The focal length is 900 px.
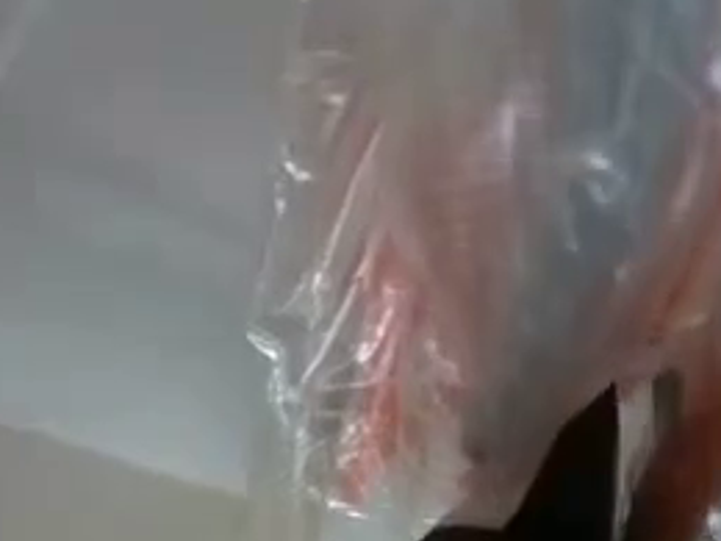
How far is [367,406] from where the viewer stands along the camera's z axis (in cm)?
14.7

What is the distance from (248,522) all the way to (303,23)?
10.2 cm

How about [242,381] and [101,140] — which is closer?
[101,140]

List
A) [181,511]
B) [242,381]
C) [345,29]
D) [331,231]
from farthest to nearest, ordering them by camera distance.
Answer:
[181,511]
[242,381]
[331,231]
[345,29]

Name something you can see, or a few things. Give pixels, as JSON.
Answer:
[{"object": "wrapped toothbrush", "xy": [506, 317]}]

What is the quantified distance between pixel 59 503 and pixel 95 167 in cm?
8.0

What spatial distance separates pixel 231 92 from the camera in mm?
110

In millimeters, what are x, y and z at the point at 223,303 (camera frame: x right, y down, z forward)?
(-19, 5, 136)

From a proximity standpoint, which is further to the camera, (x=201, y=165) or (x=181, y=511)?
(x=181, y=511)

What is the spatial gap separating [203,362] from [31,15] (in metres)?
0.060

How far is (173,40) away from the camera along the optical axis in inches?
4.11

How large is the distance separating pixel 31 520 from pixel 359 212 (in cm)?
9.3

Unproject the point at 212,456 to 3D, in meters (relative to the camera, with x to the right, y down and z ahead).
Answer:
(-0.024, 0.032, 0.163)

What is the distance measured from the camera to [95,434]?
0.158m

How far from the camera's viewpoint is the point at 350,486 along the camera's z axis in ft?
0.519

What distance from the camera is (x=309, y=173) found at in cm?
12.1

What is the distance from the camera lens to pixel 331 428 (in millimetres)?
152

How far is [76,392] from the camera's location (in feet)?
0.492
